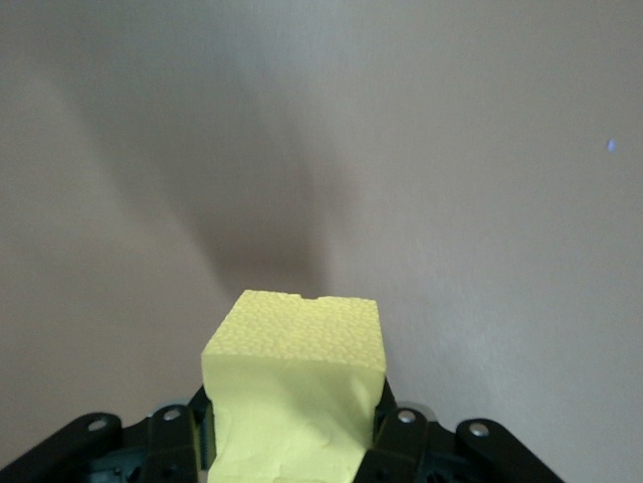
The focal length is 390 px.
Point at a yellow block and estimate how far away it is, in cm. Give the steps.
Pixel: (293, 364)
Edges: (205, 386), (382, 386)
Size in the image = 382 − 205 = 177 px
Real size ≈ 5.5 cm
Depth = focal length × real size ÷ size in the image = 390 × 5.5 ÷ 177 = 12.1 cm
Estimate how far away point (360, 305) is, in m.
0.16
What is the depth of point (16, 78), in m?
0.23
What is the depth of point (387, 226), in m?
0.24
